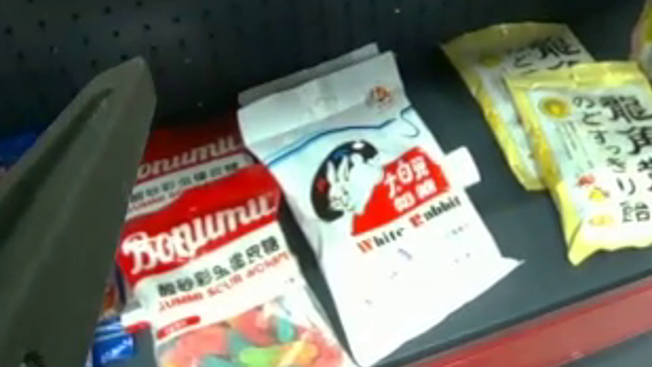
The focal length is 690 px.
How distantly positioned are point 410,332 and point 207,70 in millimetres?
288

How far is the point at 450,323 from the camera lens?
0.50m

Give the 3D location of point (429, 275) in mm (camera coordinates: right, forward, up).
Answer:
(76, 502, -66)

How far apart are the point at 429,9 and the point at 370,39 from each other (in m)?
0.06

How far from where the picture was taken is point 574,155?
0.55m

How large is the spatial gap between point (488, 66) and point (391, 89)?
4.69 inches

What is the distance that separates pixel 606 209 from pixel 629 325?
92 mm

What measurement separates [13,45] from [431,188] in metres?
0.34

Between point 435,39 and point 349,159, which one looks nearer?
point 349,159

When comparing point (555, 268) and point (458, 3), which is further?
point (458, 3)

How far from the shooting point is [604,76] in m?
0.61

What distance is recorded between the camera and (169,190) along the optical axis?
1.785ft

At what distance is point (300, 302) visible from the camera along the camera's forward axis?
489 mm

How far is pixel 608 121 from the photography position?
577mm

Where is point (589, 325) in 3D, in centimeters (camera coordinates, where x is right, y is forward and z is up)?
(20.0, 51.8, -10.8)

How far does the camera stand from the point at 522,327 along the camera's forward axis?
50.1 centimetres

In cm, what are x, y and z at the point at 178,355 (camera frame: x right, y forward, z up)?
(-9.7, 47.8, -11.4)

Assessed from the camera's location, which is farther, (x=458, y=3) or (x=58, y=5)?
(x=458, y=3)

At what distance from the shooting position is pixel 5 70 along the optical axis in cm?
55.5

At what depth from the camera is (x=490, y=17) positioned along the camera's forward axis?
2.181 feet

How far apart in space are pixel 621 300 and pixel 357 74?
27.1 cm
